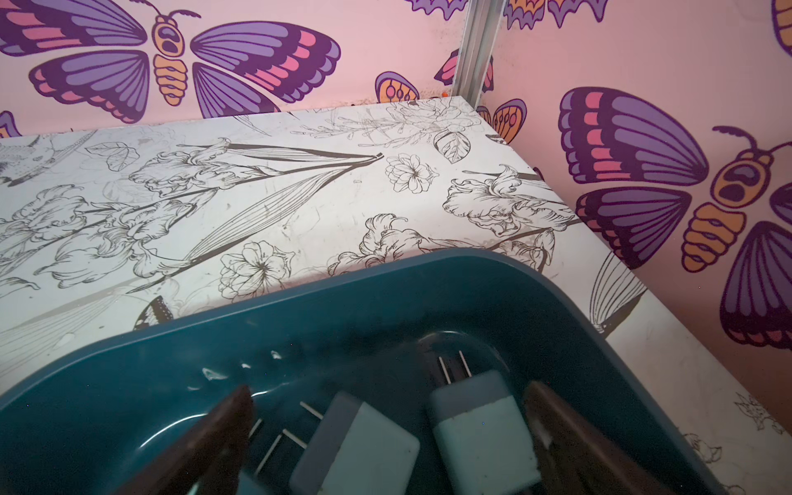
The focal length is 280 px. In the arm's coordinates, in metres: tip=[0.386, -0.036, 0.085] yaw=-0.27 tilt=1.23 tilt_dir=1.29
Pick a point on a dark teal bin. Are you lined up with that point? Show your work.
Dark teal bin: at (345, 332)
Spot straight below the gripper: (388, 436)
Error right in the picture ≈ -0.026 m
Error up in the picture ≈ 0.047 m
Picture right, in the arm's axes = (cos(yaw), sin(yaw)) = (cos(-0.27), sin(-0.27)) = (0.964, -0.267)
Picture up, in the arm's axes = (-sin(yaw), cos(yaw)) = (0.267, 0.964)
Move = error right · picture right + error up · picture up = -0.026 · (0.964, -0.267) + 0.047 · (0.267, 0.964) = (-0.013, 0.052) m
Target = tip + move = (0.386, -0.036) + (-0.013, 0.052) = (0.373, 0.016) m
Length of the move = √((-0.013)² + 0.052²) = 0.054 m
Lined up (within 0.02 m)? 0.054 ≥ 0.02, so no
